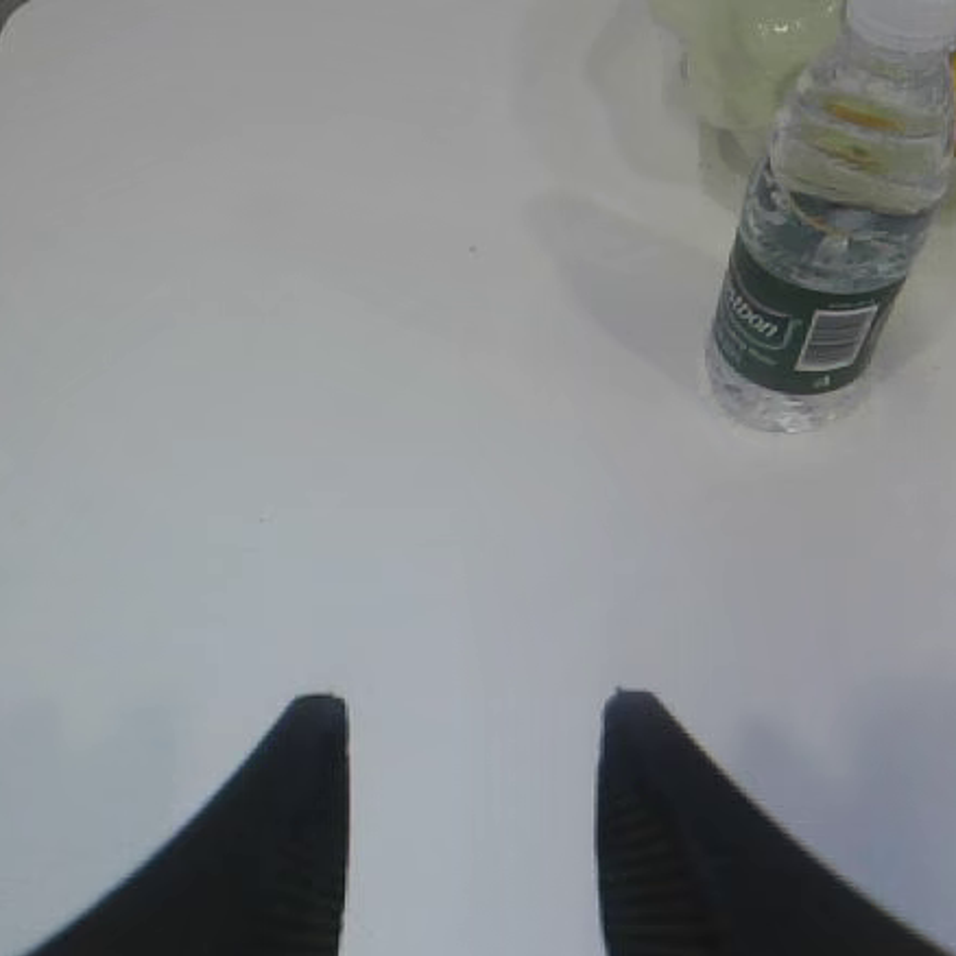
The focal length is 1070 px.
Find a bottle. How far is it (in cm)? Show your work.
Position in the image: (852, 180)
Opposite edges: (758, 169), (923, 239)
Apparent span = sqrt((923 - 758)^2 + (239 - 169)^2) = 179 px
Real span: about 5.5 cm
Depth = focal length * real span / apparent span = 1070 * 5.5 / 179 = 32.9 cm
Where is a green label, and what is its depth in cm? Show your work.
Position in the image: (797, 339)
Opposite edges: (718, 303), (874, 346)
Apparent span = sqrt((874 - 718)^2 + (346 - 303)^2) = 162 px
Real span: about 5.4 cm
Depth = focal length * real span / apparent span = 1070 * 5.4 / 162 = 35.7 cm
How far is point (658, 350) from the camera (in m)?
0.436
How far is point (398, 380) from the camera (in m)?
0.432
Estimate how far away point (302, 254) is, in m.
0.474
